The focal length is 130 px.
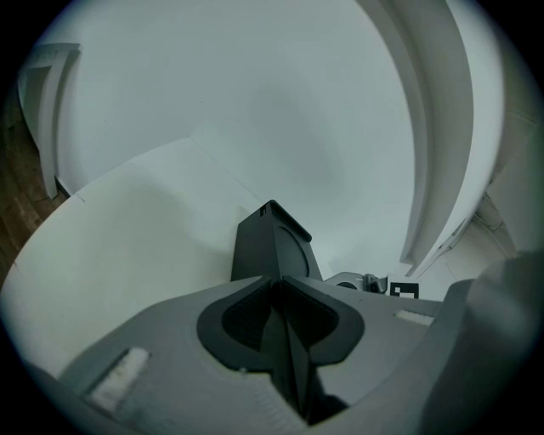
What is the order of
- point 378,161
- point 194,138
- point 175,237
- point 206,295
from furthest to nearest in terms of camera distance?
1. point 378,161
2. point 194,138
3. point 175,237
4. point 206,295

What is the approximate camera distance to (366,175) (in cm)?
32.4

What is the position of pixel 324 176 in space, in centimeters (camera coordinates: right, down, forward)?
(13.7, -10.6, 32.2)

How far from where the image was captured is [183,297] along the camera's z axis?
6.5 centimetres

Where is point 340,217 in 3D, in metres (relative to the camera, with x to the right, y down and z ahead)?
(0.235, 0.004, 0.418)

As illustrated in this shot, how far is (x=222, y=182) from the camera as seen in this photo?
26.0 cm

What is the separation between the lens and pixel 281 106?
0.214 metres

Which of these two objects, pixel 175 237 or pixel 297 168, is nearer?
pixel 175 237

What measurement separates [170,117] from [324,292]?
0.388 metres

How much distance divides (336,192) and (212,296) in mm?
385

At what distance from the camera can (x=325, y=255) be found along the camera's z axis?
0.553 metres

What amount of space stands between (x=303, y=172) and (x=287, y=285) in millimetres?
280

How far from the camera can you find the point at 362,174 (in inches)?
12.68

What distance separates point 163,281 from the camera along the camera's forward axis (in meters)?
0.087

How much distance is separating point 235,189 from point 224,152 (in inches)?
3.50

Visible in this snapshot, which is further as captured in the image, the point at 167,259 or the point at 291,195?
the point at 291,195

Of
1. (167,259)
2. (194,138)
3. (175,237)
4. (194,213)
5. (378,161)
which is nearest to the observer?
(167,259)

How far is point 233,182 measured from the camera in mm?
299

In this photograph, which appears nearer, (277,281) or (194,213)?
(277,281)

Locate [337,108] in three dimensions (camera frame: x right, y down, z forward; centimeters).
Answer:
(14.1, -23.7, 21.5)

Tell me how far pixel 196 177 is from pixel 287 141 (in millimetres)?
204

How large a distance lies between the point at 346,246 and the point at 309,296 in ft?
1.832

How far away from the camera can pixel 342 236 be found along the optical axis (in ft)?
1.589
